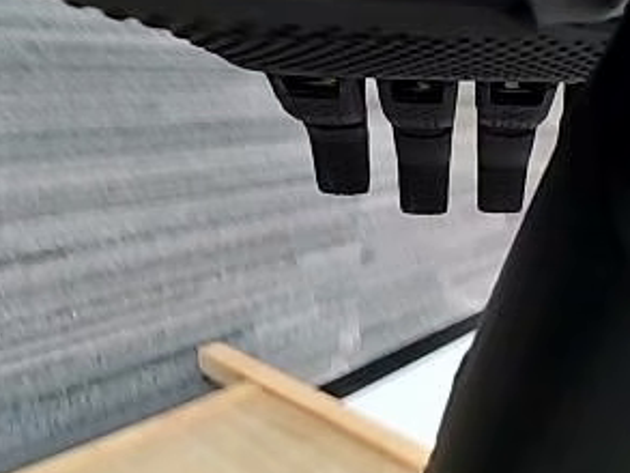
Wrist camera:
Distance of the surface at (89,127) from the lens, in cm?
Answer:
Looks like 67.2cm.
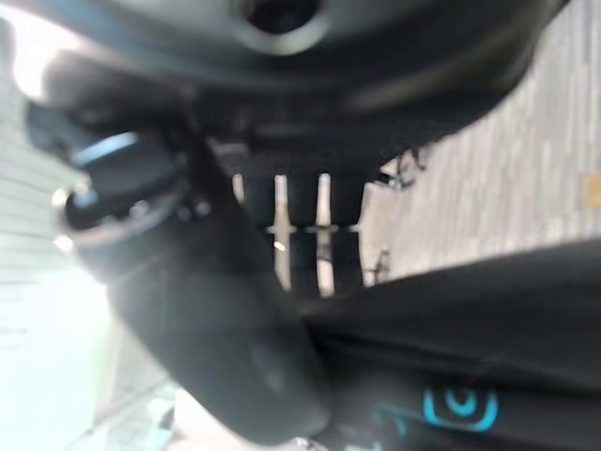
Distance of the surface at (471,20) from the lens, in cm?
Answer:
Looks like 4.6cm.
